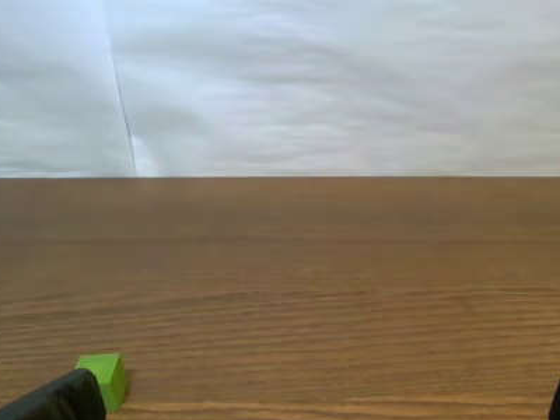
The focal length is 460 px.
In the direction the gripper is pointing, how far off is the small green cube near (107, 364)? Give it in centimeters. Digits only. 15.6
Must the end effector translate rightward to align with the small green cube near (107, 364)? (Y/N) N.
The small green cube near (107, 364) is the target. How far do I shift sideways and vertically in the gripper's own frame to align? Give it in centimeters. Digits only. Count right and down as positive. -14.6, 13.2
